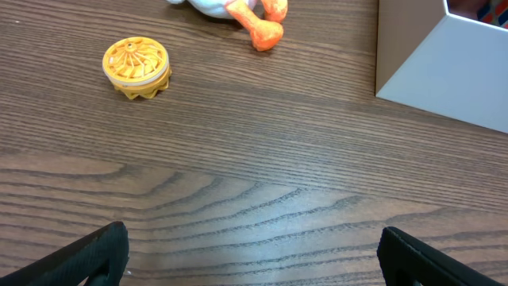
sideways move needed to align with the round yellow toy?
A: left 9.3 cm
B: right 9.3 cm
A
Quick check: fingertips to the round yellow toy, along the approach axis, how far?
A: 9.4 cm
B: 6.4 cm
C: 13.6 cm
C
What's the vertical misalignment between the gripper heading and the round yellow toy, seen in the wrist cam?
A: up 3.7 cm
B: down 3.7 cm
A
